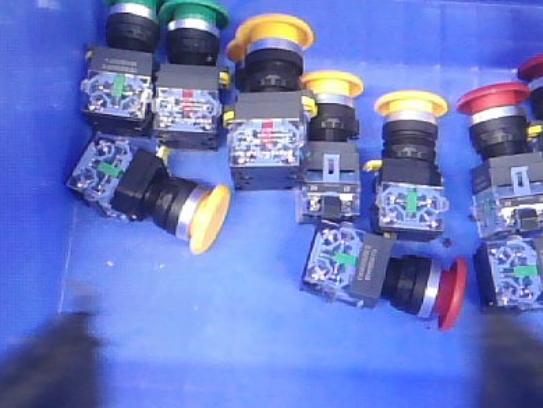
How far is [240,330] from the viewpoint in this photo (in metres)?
0.354

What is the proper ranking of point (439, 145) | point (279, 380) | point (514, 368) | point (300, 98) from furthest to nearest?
point (439, 145) → point (279, 380) → point (300, 98) → point (514, 368)

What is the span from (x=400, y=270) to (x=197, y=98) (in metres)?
0.135

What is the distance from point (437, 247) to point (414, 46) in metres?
0.119

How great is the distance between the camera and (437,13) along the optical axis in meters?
0.400

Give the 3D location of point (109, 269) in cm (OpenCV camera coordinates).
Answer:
(-8.4, 3.4, 35.7)

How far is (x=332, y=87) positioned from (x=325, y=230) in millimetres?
74

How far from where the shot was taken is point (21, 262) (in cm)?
29.5

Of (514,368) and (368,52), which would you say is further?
(368,52)

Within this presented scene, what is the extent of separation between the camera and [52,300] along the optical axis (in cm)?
33.6

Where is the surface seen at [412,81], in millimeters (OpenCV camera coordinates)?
(81, -71, 392)

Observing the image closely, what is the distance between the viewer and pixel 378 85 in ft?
1.283

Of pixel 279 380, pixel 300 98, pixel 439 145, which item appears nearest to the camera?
pixel 300 98

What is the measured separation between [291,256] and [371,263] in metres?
0.045

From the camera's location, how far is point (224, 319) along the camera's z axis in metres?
0.355

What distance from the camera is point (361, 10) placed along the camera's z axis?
1.313ft

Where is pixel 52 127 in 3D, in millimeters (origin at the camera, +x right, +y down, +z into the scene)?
(-102, -36, 320)

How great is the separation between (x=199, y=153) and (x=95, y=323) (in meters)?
0.103

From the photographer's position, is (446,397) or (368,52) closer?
(446,397)

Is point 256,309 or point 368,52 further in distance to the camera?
point 368,52

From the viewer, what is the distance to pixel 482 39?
397 mm

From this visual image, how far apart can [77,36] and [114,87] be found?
0.031 m

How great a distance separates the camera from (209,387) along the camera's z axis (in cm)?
34.7
